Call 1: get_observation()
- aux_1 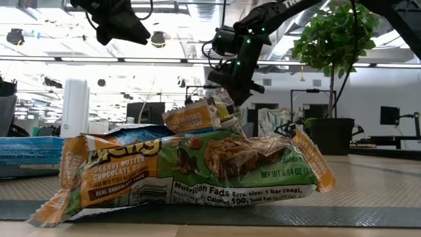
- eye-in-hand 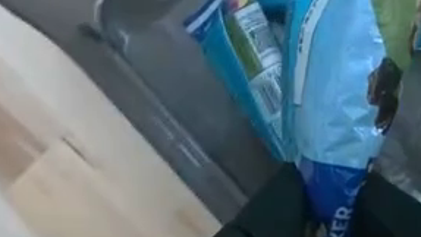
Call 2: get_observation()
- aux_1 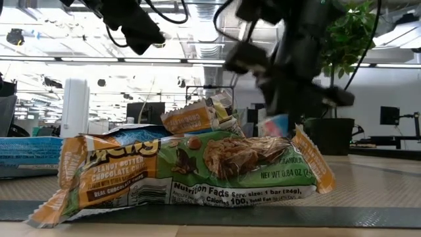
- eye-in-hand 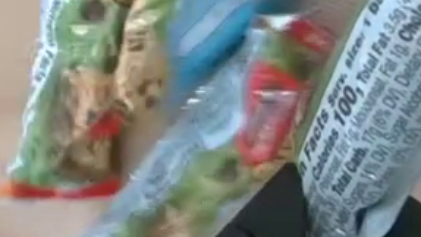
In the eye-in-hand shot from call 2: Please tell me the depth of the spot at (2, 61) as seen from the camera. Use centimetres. 19.3 cm
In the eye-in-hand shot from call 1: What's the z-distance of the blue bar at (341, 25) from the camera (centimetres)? 8.9 cm
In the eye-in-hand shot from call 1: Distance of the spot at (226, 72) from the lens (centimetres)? 20.0 cm
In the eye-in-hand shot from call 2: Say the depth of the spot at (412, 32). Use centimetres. 6.7 cm
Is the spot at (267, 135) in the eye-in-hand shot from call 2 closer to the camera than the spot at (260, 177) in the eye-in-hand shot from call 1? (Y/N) Y
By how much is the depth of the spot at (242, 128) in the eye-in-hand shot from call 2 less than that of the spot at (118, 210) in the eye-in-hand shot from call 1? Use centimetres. 9.5 cm
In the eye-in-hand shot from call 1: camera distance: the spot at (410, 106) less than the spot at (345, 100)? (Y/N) N
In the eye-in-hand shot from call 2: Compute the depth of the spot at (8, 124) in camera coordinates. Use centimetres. 20.2 cm
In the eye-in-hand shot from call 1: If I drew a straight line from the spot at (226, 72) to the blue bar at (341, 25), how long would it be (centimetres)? 11.2 cm
